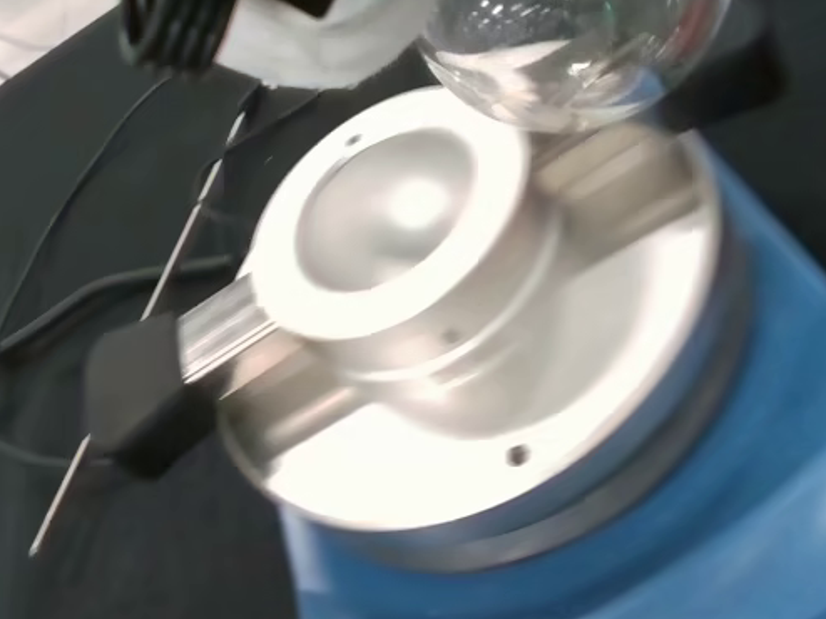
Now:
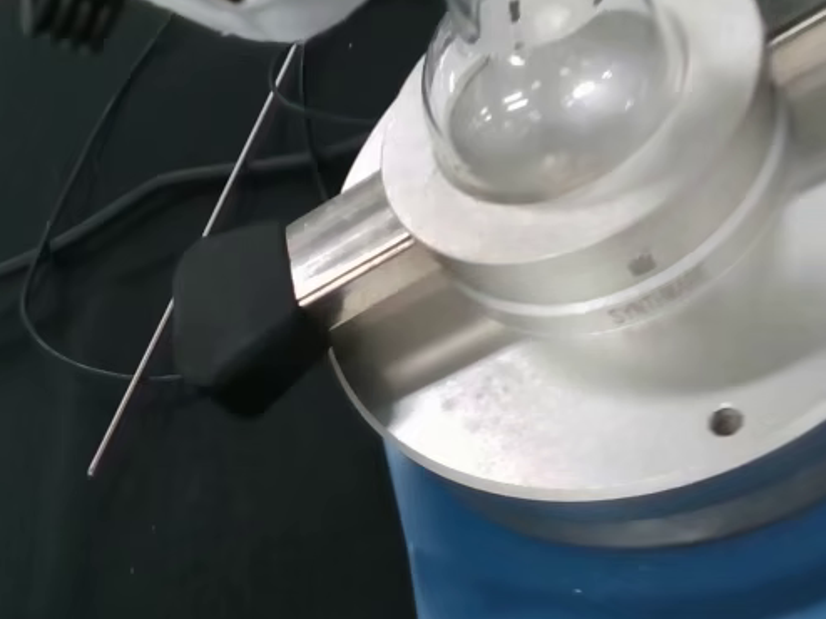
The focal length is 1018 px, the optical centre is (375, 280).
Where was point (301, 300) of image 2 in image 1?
[188, 377]
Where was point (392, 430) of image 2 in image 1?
[268, 481]
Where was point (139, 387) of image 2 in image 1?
[78, 471]
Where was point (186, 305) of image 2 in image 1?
[96, 385]
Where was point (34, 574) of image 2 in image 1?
out of view
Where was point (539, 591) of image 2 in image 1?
[400, 614]
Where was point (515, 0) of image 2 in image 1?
moved
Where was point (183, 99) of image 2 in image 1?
[120, 208]
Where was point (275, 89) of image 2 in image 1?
[201, 200]
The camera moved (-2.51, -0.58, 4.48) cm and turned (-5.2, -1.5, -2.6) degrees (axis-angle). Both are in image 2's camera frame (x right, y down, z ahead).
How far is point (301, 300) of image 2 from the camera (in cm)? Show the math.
Match in image 1: (188, 377)
Lens distortion: small
With the camera's turn undone = (188, 377) rotated by (5.2, 1.5, 2.6) degrees = (214, 276)
Disparity in x = 214 - 301 = -87 px
Pixels from centre = 214 - 375 = -161 px
Depth = (focal length * move right - pixels from centre * move ahead) / disparity = (1018 * (-2.51) - (-161) * 4.48) / (-87) = (-2555.18 - (-721.28)) / (-87) = -1833.9 / (-87) = 21.1 cm
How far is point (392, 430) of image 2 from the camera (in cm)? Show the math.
Match in image 1: (268, 481)
Lens distortion: small
With the camera's turn undone = (268, 481) rotated by (5.2, 1.5, 2.6) degrees = (289, 382)
Disparity in x = 289 - 392 = -103 px
Pixels from centre = 289 - 375 = -86 px
Depth = (focal length * move right - pixels from centre * move ahead) / disparity = (1018 * (-2.51) - (-86) * 4.48) / (-103) = (-2555.18 - (-385.28)) / (-103) = -2169.9 / (-103) = 21.1 cm
